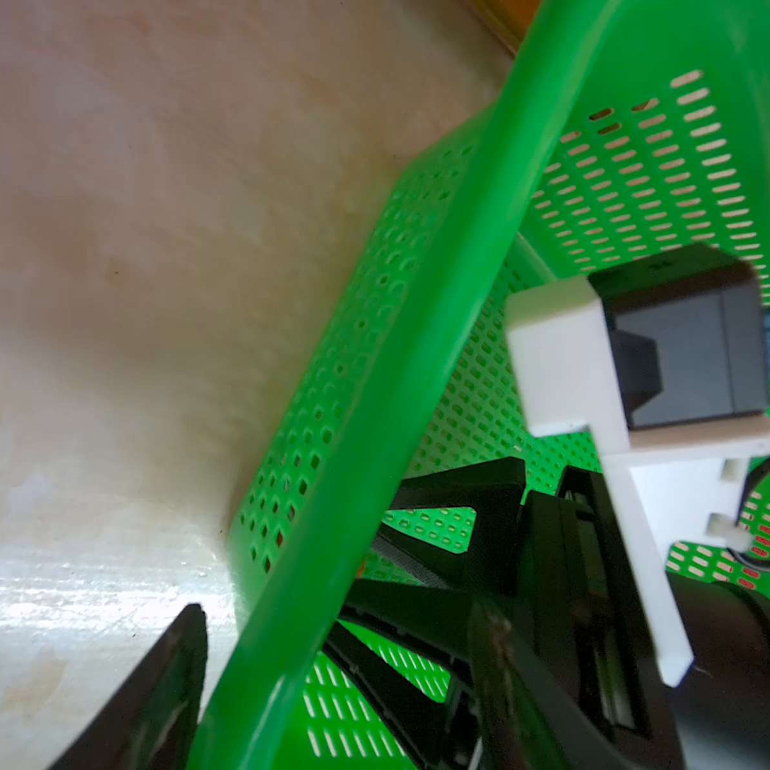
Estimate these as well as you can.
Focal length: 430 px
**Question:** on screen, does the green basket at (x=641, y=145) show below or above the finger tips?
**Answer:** Above.

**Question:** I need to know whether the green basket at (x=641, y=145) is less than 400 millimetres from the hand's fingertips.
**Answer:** Yes.

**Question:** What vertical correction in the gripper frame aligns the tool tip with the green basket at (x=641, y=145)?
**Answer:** Up: 88 millimetres.

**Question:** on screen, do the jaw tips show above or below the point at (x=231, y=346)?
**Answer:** Below.

